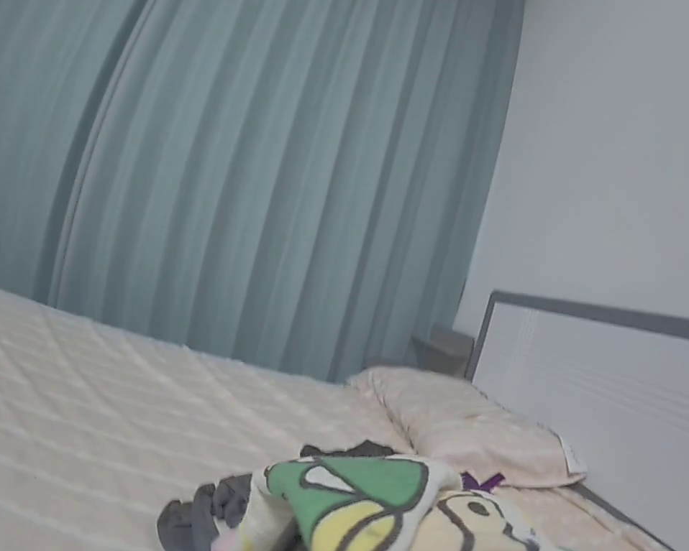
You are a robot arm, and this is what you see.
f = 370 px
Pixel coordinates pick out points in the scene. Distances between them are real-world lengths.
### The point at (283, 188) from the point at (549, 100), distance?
3.8 feet

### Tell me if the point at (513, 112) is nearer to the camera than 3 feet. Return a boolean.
false

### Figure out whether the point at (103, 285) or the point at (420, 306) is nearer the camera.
the point at (103, 285)

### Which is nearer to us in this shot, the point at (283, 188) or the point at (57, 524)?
the point at (57, 524)

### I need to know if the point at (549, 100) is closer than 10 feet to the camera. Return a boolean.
true

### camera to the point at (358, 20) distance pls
5.0 feet

